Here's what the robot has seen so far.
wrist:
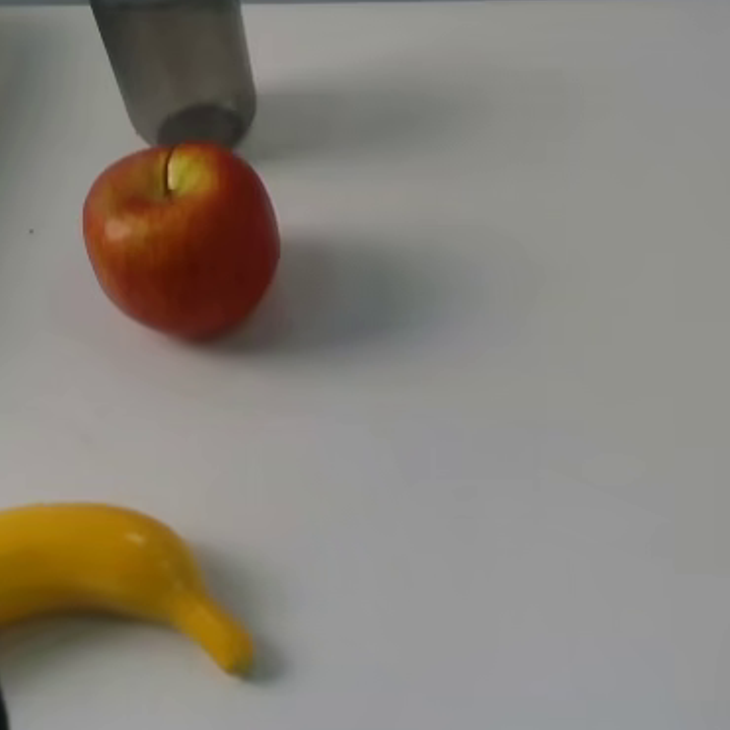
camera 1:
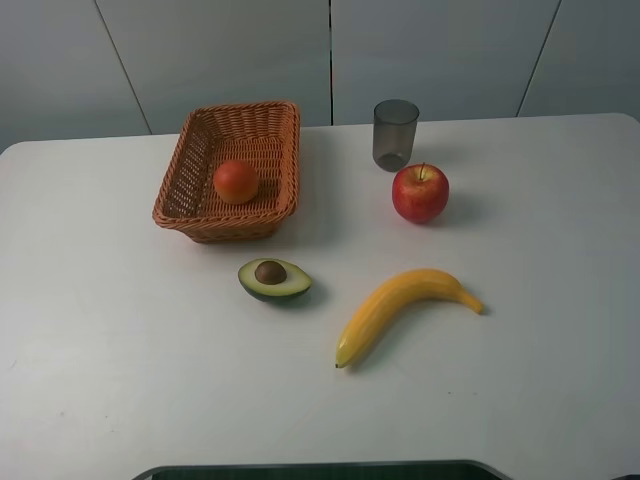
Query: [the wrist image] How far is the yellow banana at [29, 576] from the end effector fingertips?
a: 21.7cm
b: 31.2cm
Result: b: 31.2cm
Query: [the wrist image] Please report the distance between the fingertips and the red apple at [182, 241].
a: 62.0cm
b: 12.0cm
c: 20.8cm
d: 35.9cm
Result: d: 35.9cm
